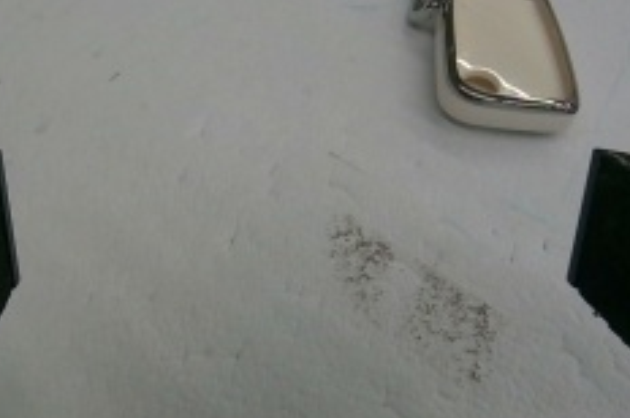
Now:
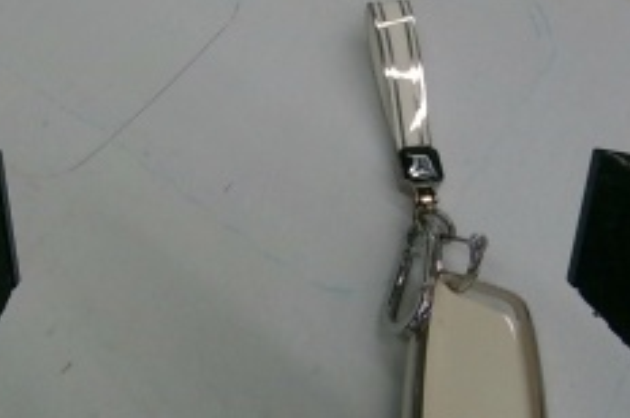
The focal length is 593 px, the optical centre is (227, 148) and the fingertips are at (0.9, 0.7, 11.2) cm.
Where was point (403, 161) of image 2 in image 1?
out of view
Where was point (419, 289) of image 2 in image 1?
out of view
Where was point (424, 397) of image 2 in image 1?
[457, 52]
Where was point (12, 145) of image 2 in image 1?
out of view
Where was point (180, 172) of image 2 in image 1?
out of view
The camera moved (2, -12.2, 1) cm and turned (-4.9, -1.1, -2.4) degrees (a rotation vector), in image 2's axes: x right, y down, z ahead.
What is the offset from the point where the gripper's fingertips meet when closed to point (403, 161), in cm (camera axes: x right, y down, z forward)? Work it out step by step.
In image 1: out of view, so can't triangulate
Depth by eye ≈ 22.7 cm
Right of the camera = (x - centre x) · depth / focal length = (403 - 227) · 22.7 / 593 = 6.7 cm
Down from the camera = (y - centre y) · depth / focal length = (161 - 148) · 22.7 / 593 = 0.5 cm
Offset = (right, down, depth) - fingertips = (6.7, 0.5, 22.7) - (0.9, 0.7, 11.2) = (5.8, -0.2, 11.5) cm
Between the fingers? no
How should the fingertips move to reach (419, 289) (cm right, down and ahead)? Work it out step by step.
In image 1: out of view, so can't triangulate
Depth by eye ≈ 19.5 cm
Right of the camera = (x - centre x) · depth / focal length = (419 - 227) · 19.5 / 593 = 6.3 cm
Down from the camera = (y - centre y) · depth / focal length = (289 - 148) · 19.5 / 593 = 4.6 cm
Offset = (right, down, depth) - fingertips = (6.3, 4.6, 19.5) - (0.9, 0.7, 11.2) = (5.4, 3.9, 8.3) cm
Between the fingers? no
